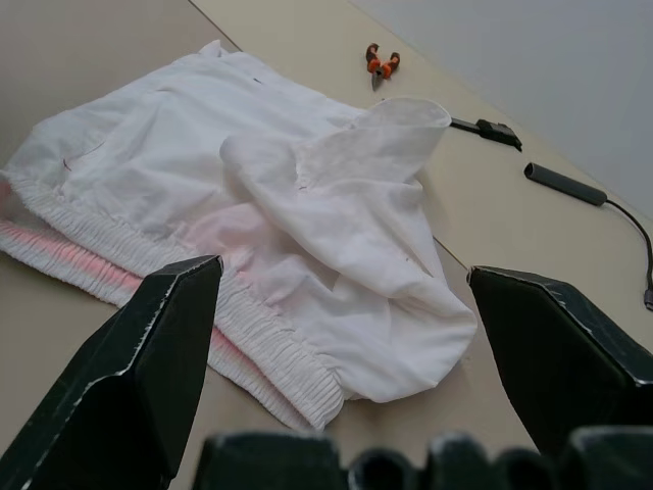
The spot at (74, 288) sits 228 millimeters from the camera.
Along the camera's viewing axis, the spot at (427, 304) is 255 millimeters out.
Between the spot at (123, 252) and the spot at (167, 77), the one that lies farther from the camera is the spot at (167, 77).
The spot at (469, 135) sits 555 millimeters from the camera.
